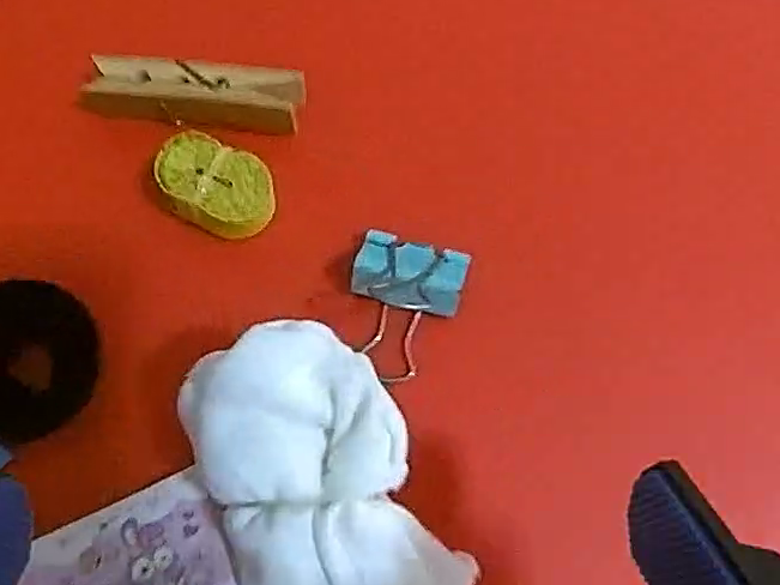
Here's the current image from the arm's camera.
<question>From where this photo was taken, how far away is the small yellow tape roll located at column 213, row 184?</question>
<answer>17.3 cm</answer>
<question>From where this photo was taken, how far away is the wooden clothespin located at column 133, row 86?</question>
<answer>18.6 cm</answer>
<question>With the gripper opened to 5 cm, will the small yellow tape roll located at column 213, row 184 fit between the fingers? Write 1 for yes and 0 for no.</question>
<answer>1</answer>
